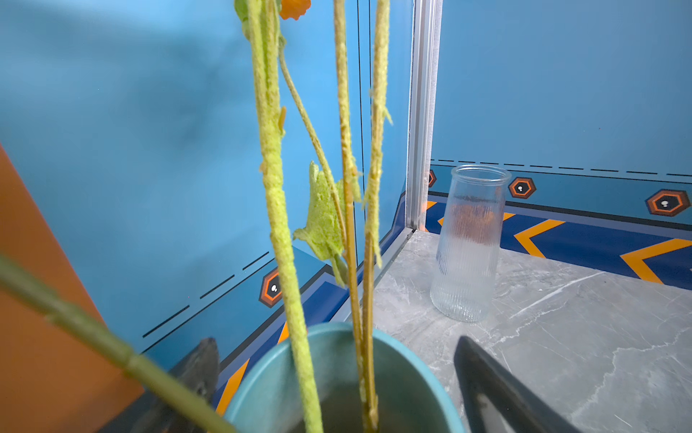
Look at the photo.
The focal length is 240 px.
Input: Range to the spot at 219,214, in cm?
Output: The camera is 21.9 centimeters from the spot at 219,214.
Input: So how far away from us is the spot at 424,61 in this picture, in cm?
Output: Maybe 50.6 centimeters.
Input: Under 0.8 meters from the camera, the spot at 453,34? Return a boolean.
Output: true
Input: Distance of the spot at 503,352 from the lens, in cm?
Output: Roughly 31.1 centimeters from the viewpoint.
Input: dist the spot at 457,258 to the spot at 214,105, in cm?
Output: Looks like 33.4 centimeters.
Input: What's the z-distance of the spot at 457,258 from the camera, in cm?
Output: The camera is 33.8 centimeters from the spot at 457,258.
